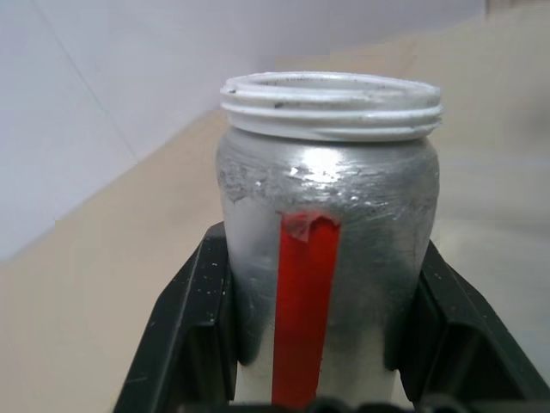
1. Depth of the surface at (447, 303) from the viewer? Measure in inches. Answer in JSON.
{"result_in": 2.4}
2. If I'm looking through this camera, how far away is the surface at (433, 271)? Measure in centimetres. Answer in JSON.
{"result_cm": 6.9}
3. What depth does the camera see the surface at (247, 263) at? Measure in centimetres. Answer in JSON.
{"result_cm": 6.3}
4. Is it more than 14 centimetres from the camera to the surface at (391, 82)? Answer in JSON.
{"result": false}
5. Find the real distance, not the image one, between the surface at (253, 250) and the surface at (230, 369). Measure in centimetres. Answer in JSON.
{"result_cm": 2.4}
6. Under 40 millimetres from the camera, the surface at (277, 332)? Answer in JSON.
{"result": false}
